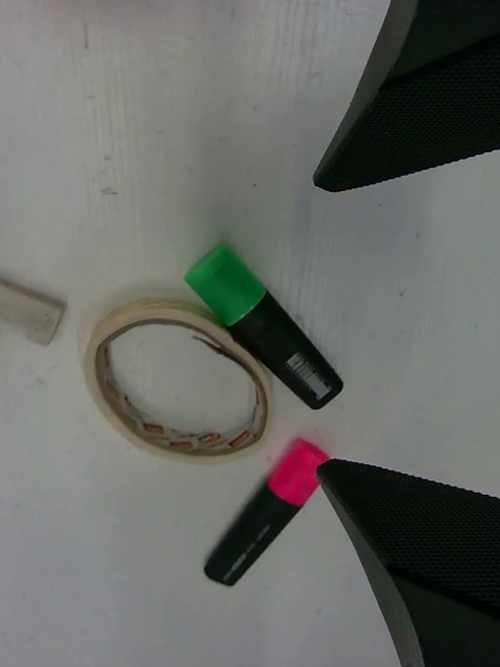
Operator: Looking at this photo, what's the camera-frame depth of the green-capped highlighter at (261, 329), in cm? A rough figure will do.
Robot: 23
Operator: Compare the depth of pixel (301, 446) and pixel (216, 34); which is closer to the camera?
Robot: pixel (216, 34)
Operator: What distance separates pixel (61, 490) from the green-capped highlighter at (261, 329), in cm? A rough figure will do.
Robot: 14
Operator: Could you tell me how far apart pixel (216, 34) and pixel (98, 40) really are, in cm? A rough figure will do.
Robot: 5
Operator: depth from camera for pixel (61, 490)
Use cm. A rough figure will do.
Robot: 26
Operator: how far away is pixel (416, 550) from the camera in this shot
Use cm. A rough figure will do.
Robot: 9
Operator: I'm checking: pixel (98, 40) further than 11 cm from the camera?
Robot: yes
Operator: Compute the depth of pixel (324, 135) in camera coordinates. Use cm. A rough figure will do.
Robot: 22
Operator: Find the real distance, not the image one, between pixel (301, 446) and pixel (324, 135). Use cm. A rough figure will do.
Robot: 17
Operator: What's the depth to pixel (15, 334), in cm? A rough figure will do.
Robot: 23
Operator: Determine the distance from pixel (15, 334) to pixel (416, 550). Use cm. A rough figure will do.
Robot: 20
